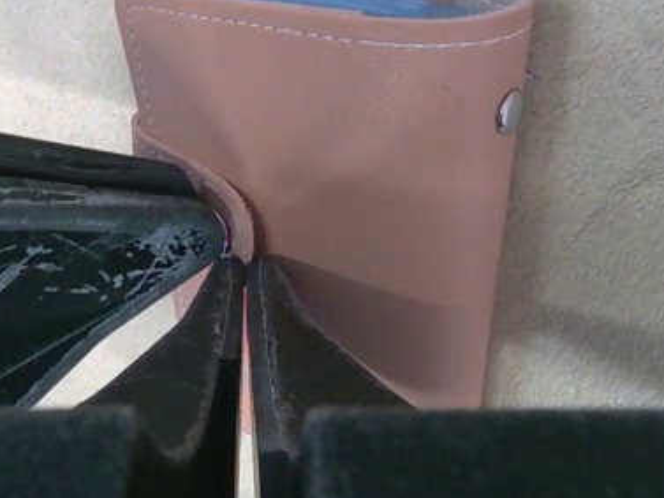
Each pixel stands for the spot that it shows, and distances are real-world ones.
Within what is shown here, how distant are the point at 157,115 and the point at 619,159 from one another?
3.21 inches

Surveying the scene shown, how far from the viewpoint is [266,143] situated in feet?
0.428

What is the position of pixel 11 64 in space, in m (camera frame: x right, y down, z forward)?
(-0.089, -0.051, 0.201)

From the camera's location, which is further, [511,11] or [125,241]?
[125,241]

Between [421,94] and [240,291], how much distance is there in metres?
0.042

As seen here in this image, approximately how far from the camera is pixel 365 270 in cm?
13.3

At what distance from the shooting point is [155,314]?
0.712 feet

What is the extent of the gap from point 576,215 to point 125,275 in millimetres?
76

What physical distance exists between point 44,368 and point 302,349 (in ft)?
0.195

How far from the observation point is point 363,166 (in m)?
0.122

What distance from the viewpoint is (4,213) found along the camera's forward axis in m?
0.110

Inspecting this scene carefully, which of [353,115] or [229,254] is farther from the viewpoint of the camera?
[229,254]

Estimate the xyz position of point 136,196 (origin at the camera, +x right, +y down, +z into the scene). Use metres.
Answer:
(-0.034, -0.009, 0.128)

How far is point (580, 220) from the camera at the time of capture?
0.418ft

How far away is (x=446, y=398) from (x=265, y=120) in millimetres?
60

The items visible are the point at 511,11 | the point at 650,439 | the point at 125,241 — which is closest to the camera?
the point at 650,439

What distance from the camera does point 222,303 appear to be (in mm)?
115

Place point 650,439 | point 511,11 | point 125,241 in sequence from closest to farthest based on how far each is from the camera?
point 650,439, point 511,11, point 125,241

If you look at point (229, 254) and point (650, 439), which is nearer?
point (650, 439)

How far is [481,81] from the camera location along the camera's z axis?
109 mm

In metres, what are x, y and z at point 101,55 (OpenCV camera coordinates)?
(-0.056, -0.047, 0.177)

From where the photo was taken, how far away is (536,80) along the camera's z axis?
120 millimetres
